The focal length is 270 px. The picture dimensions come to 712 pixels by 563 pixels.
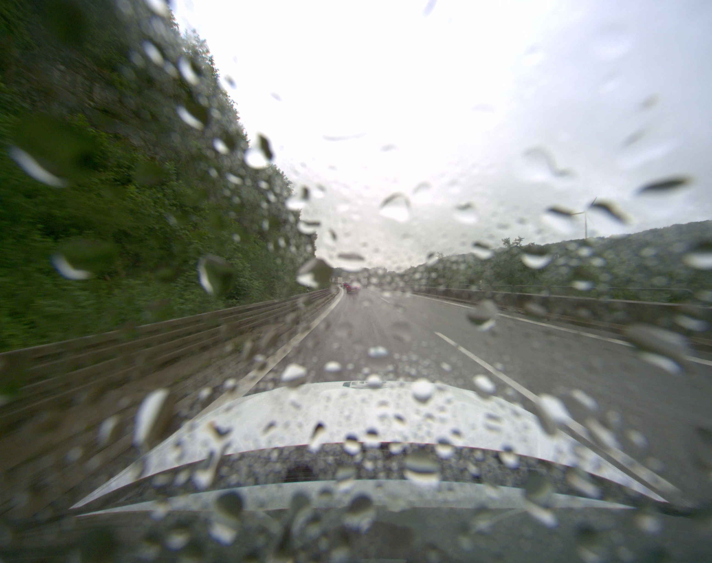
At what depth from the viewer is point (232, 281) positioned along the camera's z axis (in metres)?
8.90

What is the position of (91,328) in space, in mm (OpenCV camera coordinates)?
(-4183, 747, 4143)

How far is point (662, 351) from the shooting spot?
550 centimetres

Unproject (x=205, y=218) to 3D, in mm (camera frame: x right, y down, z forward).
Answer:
(-5737, -2235, 9827)

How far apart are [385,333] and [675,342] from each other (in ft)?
21.9

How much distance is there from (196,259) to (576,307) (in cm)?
1306

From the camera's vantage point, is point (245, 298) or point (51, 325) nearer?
point (51, 325)

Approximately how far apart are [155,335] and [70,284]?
5.25ft

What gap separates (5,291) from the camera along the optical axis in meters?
3.56

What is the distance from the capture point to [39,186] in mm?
3936

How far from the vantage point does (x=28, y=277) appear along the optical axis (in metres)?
3.71

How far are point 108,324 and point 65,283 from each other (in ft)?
2.93

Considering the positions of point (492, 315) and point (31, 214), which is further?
point (492, 315)

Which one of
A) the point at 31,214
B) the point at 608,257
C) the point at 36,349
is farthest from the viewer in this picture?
the point at 608,257

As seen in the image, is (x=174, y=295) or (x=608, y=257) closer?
(x=174, y=295)

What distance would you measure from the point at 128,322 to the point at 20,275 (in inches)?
56.4

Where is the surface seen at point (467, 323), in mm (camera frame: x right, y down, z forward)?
(3848, 1547, 9648)

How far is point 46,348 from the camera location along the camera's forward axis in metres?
3.27

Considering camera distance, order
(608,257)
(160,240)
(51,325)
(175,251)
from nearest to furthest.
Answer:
(51,325), (160,240), (175,251), (608,257)

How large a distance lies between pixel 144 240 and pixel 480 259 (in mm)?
37038

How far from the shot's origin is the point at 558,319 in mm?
9736

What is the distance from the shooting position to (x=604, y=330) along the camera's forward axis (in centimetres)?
776

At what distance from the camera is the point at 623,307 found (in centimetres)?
797
